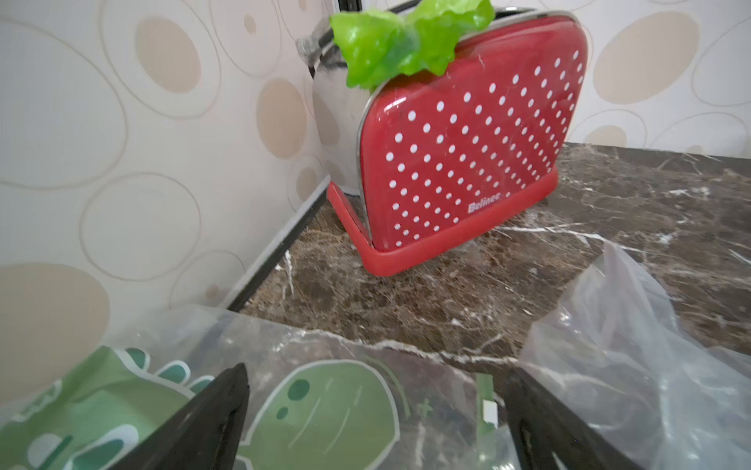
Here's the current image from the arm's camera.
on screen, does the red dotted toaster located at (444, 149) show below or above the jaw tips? above
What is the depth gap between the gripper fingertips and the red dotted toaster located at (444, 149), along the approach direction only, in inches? 6.5
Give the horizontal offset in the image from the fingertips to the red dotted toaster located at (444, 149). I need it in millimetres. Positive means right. 61
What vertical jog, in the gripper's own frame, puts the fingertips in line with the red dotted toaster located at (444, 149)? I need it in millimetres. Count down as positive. -48
